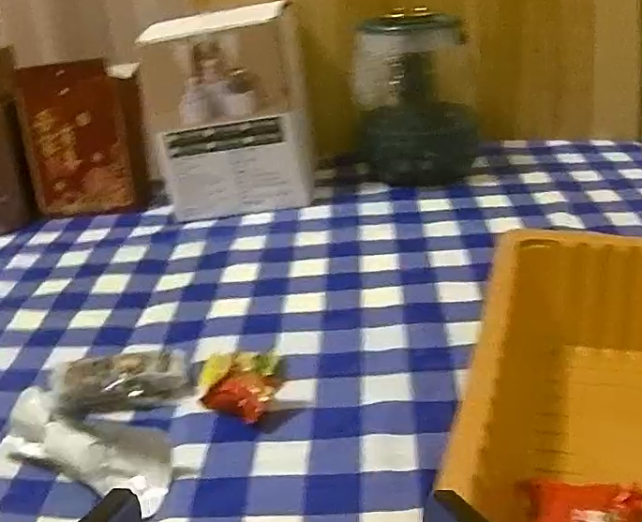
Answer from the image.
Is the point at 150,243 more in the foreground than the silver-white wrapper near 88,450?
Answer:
No.
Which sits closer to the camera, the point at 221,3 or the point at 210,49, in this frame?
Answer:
The point at 210,49.
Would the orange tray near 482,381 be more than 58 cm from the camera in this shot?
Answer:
No.
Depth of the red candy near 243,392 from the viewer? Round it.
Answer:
38 cm.
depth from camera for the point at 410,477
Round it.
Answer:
32 cm.
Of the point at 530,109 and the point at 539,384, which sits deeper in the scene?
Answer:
The point at 530,109.
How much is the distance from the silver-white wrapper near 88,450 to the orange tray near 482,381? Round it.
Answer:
20 cm.
